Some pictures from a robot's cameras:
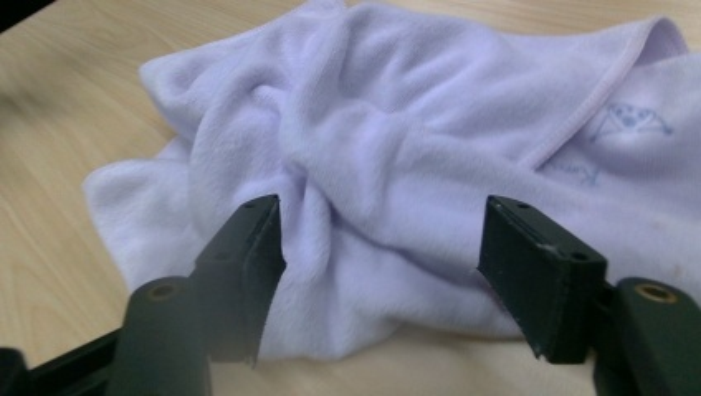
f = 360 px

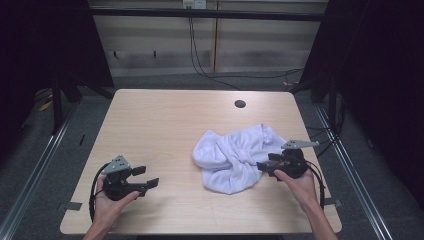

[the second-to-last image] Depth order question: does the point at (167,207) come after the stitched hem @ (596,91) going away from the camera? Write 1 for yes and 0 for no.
1

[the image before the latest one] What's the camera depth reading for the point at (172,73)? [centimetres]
22.2 centimetres

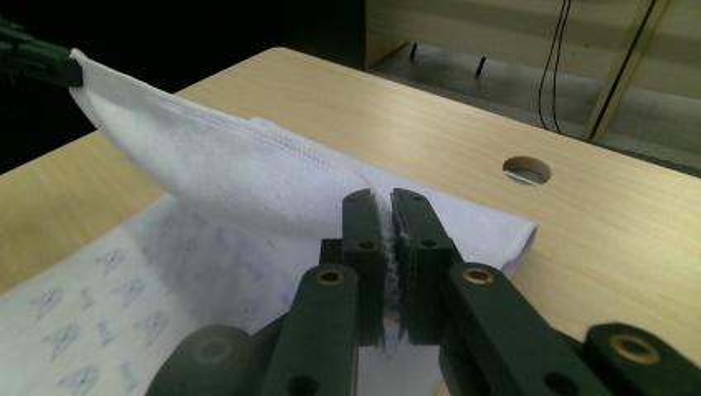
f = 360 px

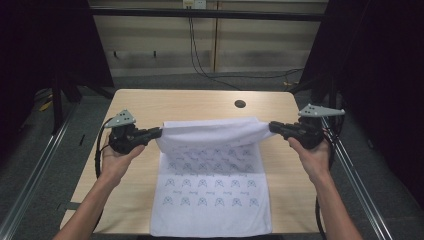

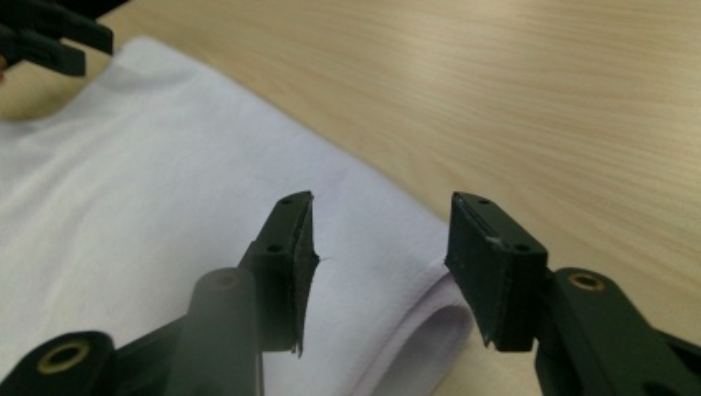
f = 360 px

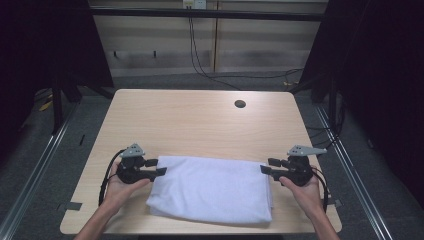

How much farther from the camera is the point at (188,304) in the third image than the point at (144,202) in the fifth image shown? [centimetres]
8.4 centimetres

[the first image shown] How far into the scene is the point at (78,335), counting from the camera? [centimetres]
18.5 centimetres

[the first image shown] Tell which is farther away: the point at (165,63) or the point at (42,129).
the point at (42,129)

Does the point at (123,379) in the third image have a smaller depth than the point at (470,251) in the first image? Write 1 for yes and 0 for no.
0

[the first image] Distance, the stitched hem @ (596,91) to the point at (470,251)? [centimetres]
10.3 centimetres

